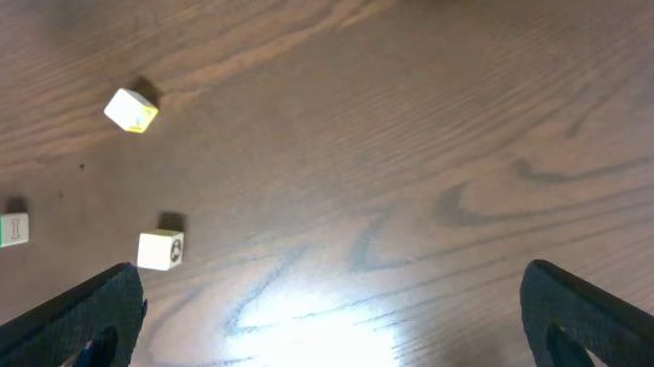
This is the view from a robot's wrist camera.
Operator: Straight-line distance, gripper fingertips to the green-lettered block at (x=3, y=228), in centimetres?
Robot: 43.3 cm
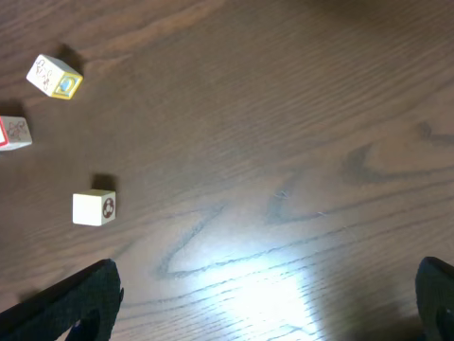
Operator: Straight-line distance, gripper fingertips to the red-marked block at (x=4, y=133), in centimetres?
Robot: 34.2 cm
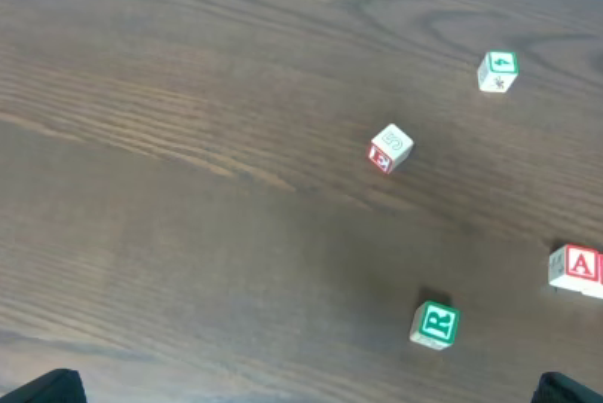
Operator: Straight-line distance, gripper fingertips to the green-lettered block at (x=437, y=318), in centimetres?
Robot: 32.3 cm
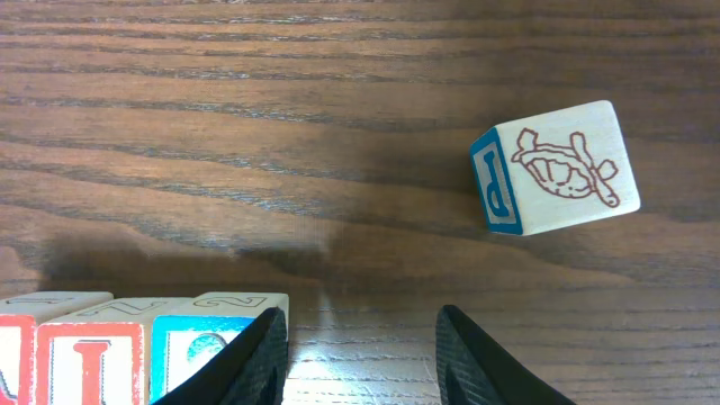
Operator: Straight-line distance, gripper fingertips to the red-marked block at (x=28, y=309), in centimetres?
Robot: 9.3 cm
